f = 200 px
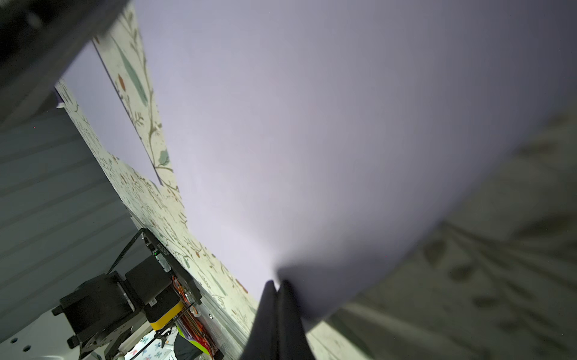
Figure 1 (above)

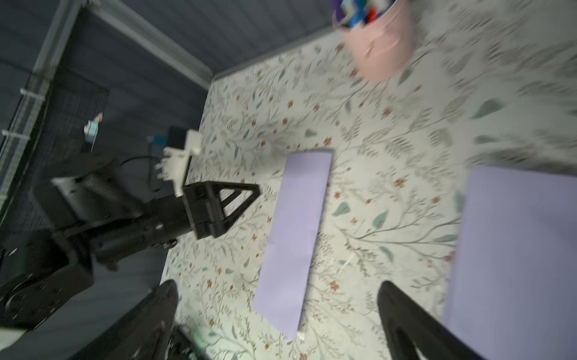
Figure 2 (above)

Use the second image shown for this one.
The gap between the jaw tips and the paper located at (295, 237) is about 31 cm.
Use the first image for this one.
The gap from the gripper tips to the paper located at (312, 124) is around 8 cm.
